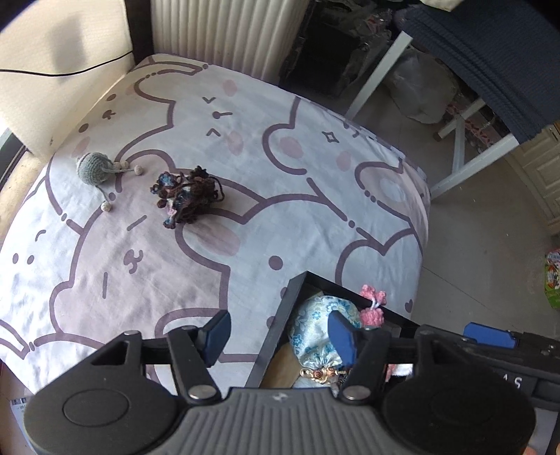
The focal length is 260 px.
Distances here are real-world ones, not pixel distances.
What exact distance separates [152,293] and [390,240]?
1.288 ft

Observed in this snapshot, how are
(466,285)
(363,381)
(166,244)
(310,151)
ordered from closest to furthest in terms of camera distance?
(363,381) < (166,244) < (310,151) < (466,285)

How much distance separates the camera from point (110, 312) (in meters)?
0.297

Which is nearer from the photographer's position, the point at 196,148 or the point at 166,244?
the point at 166,244

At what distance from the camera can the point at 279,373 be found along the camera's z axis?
309 mm

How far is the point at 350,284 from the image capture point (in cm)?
38.9

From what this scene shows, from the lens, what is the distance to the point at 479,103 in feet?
1.990

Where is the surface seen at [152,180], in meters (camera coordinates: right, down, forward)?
(-0.192, -0.108, 0.360)

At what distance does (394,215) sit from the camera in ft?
1.488

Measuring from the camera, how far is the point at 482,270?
0.729 meters

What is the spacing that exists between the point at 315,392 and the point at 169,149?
0.423 m

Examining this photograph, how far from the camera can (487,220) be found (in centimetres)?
81.4

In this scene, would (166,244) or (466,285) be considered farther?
(466,285)

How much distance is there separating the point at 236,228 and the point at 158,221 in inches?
4.50

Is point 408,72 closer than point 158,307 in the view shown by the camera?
No

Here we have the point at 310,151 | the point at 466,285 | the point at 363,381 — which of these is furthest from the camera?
the point at 466,285

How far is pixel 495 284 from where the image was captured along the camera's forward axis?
73.8cm

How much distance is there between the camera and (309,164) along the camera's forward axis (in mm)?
432

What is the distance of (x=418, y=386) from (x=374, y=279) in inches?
14.47

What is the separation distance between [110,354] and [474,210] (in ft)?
3.669

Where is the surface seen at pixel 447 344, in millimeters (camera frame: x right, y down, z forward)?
(64, 35, 79)

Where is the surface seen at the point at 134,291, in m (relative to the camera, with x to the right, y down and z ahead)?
(-0.194, 0.054, 0.314)

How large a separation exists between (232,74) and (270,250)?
0.380 meters
